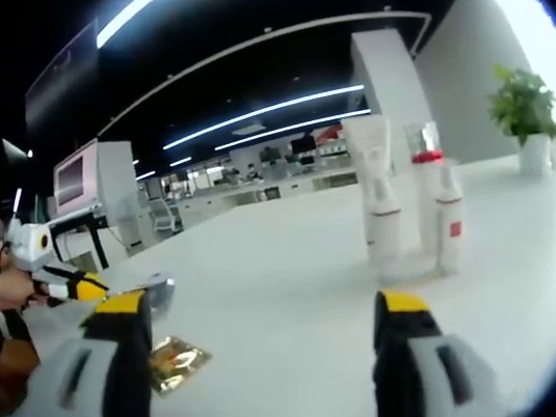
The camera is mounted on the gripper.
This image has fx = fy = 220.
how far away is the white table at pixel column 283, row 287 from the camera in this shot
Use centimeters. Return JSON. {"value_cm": 26.0}
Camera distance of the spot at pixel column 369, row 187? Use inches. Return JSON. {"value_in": 9.2}
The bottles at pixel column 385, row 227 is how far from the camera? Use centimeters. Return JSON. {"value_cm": 19.3}
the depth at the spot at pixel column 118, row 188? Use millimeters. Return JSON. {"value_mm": 3710}
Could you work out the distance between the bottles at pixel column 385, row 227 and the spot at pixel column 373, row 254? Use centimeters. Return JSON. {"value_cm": 6.9}
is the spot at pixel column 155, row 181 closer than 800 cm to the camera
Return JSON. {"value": true}
